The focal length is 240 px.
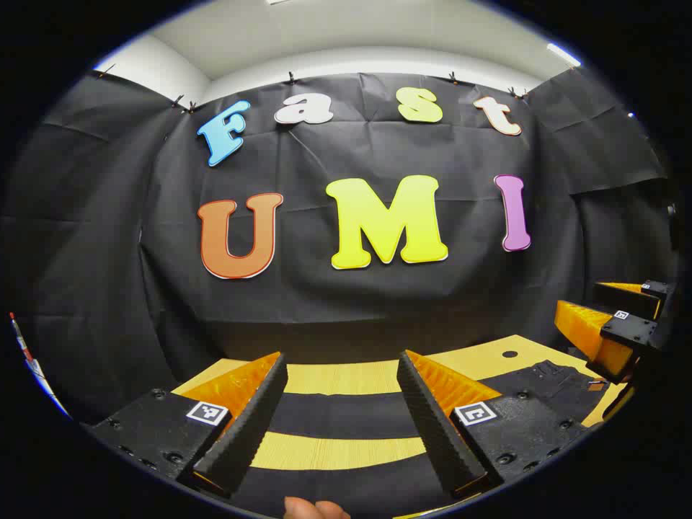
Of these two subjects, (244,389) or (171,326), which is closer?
(244,389)

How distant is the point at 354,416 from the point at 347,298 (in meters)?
0.331

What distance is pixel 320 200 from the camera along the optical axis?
59.9 cm

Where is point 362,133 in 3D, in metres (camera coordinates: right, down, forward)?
(0.051, -0.444, 0.618)

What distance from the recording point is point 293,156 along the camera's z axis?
0.608m

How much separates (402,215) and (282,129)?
49.4 cm

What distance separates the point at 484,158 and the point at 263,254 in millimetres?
786

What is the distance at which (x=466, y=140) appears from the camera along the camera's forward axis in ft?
2.068

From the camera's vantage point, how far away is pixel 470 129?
630mm

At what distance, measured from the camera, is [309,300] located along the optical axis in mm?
588

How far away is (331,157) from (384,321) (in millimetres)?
541

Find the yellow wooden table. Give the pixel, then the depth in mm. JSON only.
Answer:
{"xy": [350, 379], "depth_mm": 496}

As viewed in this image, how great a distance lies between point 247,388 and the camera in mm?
90

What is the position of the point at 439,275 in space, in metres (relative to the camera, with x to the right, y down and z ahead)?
(0.259, 0.050, 0.602)

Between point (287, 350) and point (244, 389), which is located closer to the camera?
point (244, 389)

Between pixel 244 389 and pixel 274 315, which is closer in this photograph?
pixel 244 389

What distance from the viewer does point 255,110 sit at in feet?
2.031

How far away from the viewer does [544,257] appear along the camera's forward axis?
0.599 m
